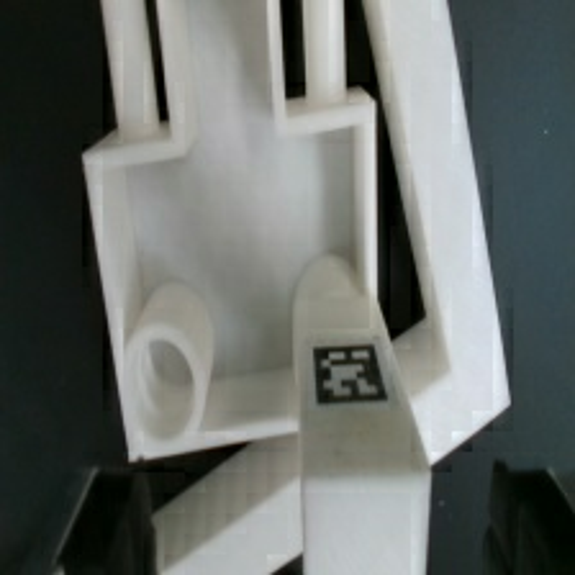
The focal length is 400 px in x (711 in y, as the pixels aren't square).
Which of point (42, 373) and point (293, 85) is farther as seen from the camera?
point (42, 373)

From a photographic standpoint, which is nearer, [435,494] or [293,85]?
[293,85]

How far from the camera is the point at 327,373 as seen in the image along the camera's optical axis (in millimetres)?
126

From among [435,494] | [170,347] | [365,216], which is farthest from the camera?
[435,494]

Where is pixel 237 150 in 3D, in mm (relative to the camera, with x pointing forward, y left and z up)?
(170, 23, 31)

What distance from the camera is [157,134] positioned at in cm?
14.8

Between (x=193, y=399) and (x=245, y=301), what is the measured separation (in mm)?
34

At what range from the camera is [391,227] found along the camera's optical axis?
0.589ft

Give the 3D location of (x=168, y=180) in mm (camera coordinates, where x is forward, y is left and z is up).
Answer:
(171, 52, 24)

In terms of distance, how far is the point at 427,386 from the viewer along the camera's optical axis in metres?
0.16

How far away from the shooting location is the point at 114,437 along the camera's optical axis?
197mm

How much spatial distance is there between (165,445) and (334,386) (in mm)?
78

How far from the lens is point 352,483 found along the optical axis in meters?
0.10

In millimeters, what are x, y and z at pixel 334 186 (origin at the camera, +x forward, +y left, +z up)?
(174, -19, 23)

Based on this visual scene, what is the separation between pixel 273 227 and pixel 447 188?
0.234 ft

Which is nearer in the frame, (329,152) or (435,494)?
(329,152)

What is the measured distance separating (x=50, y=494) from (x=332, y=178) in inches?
6.46

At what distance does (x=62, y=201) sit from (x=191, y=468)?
9.0cm

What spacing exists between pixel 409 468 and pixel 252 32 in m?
0.11

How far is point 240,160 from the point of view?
0.17 metres

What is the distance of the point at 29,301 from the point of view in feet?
0.60

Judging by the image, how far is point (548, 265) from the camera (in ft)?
0.61

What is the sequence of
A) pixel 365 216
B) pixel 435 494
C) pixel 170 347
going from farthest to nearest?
pixel 435 494 > pixel 170 347 > pixel 365 216
